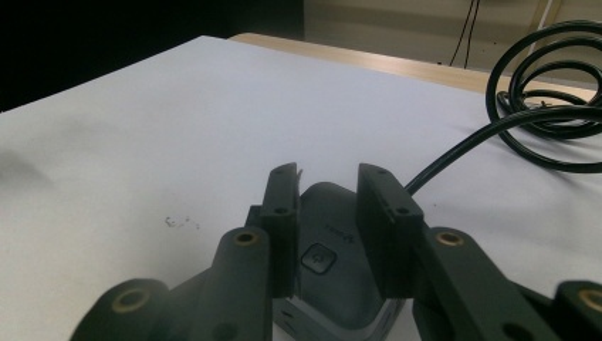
Q: What's the camera's distance to the point at (399, 19)?
A: around 131.5 cm
Q: Let me check the distance from the point at (58, 195) to the coil at pixel (554, 93).
A: around 46.5 cm
Q: Is the distance from the camera to the cube at pixel (328, 220) greater than the distance to the point at (415, 147)?
A: no
Q: Order the coil at pixel (554, 93) and the point at (416, 260) by distance to the camera: which is closest?
A: the point at (416, 260)
